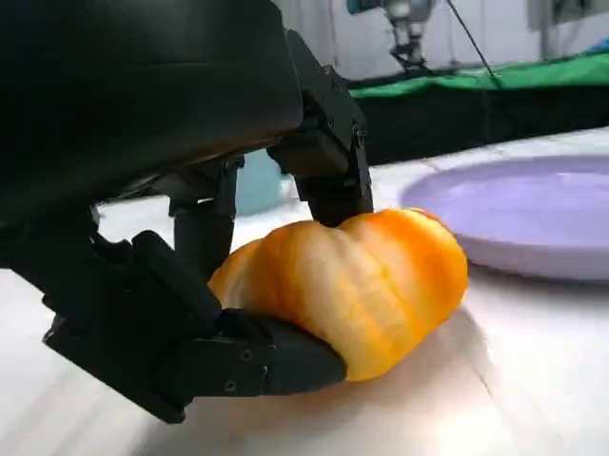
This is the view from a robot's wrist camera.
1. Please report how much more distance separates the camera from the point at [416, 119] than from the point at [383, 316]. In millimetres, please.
769
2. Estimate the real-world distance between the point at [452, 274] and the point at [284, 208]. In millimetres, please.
279
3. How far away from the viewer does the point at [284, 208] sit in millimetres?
401
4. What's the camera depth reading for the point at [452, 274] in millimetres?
136
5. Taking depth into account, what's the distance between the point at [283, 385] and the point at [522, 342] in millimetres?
107
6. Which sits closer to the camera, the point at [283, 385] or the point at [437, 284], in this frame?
point at [283, 385]
